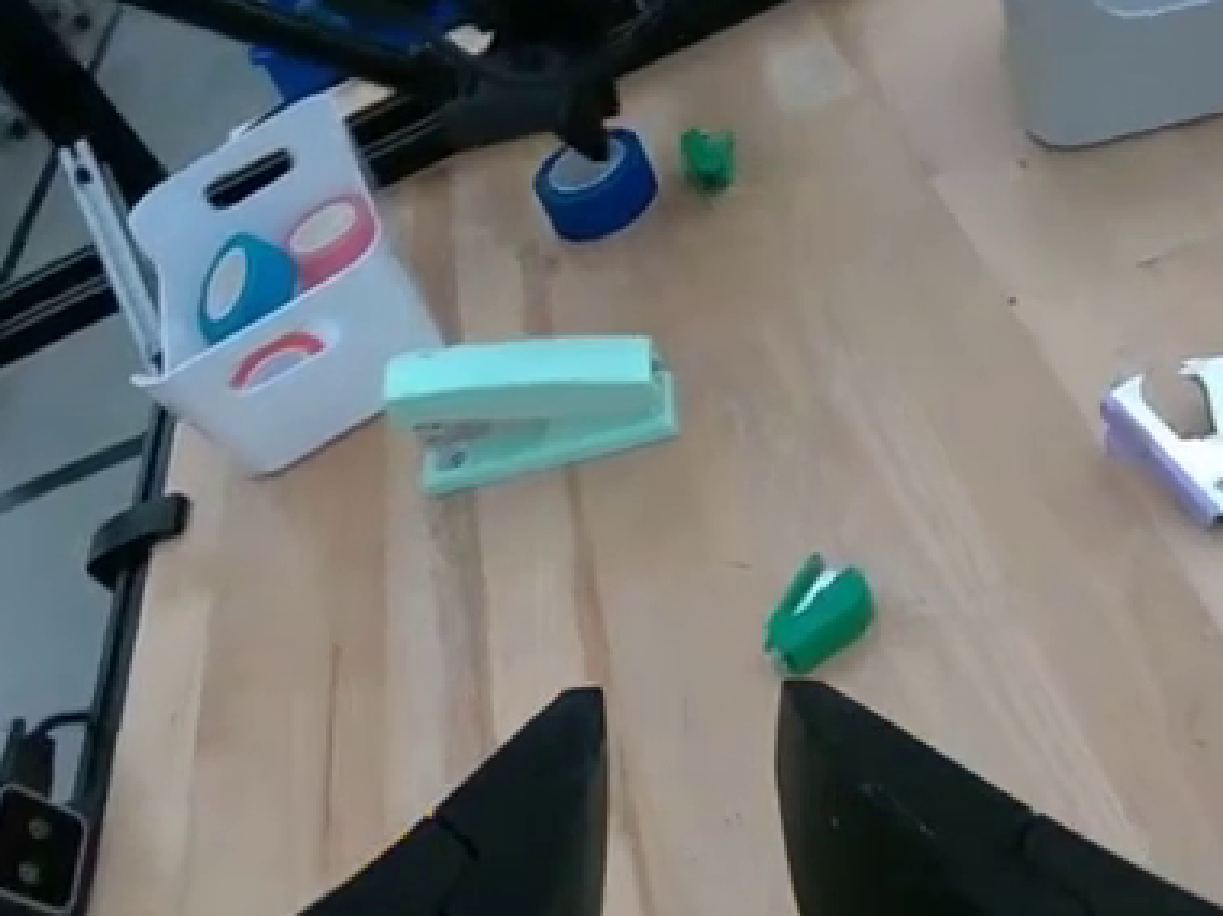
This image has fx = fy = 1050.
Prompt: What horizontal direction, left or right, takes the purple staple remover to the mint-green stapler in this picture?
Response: left

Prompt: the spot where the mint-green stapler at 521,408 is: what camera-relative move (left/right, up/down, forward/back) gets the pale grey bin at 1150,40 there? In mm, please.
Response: left 243 millimeters, down 138 millimeters and forward 32 millimeters

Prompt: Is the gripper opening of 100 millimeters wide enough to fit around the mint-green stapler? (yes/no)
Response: yes

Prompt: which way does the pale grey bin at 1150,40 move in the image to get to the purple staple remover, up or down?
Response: down

